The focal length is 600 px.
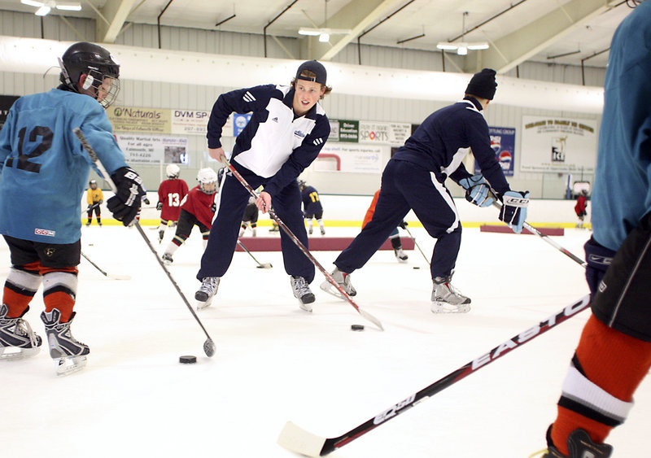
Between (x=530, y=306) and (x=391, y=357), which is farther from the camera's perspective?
(x=530, y=306)

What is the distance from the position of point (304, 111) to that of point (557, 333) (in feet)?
4.86

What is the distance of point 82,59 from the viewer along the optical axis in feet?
6.08

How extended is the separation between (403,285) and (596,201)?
116 inches

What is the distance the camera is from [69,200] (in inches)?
71.7

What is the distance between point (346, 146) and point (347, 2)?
3952 mm

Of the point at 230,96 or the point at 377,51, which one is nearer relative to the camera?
the point at 230,96

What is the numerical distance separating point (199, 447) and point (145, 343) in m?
1.00

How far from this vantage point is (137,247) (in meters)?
6.13

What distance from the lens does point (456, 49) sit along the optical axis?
1353 centimetres

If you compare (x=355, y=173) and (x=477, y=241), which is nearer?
(x=477, y=241)

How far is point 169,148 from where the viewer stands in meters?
13.3

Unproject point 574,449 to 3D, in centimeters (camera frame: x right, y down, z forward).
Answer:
(36, 32, 87)

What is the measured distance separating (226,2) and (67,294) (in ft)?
36.2

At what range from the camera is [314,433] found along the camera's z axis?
135cm

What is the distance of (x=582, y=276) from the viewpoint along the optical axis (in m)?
4.40

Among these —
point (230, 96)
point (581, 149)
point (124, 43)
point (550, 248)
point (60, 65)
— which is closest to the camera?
point (60, 65)

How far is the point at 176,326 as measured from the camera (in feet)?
8.05

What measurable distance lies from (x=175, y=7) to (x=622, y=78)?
12.4 m

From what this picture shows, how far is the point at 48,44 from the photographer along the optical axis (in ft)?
33.1

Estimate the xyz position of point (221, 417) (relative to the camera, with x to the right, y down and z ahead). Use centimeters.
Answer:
(-25, 45, 142)

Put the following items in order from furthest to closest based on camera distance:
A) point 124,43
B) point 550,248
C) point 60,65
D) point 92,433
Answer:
point 124,43 > point 550,248 > point 60,65 > point 92,433

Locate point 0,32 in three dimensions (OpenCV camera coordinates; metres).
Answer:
(-6.45, -3.89, 11.90)
